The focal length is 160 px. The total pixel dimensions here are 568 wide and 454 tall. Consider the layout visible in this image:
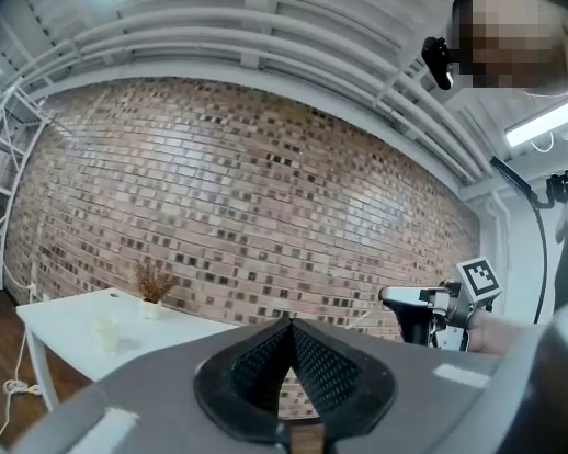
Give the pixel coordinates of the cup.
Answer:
(105,331)

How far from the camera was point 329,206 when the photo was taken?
3.439 feet

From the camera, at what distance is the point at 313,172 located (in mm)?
1069

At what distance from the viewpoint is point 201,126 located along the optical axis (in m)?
0.969

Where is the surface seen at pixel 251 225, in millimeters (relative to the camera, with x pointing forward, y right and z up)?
(924, -182, 11)

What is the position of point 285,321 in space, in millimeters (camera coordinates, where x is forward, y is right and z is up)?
(98, 1, -62)

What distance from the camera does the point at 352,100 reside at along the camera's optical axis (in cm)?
145.0

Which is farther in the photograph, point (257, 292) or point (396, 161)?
point (396, 161)

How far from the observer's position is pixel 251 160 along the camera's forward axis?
3.268 feet

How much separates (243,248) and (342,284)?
0.646 metres

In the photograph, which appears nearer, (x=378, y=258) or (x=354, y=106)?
(x=378, y=258)

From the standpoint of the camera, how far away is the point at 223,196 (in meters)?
0.919

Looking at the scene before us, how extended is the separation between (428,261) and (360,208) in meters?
0.876

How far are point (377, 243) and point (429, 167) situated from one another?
4.124ft

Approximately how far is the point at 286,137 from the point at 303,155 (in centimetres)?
17.1

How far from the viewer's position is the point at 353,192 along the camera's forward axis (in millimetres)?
1112

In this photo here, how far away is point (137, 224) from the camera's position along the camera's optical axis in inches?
30.88
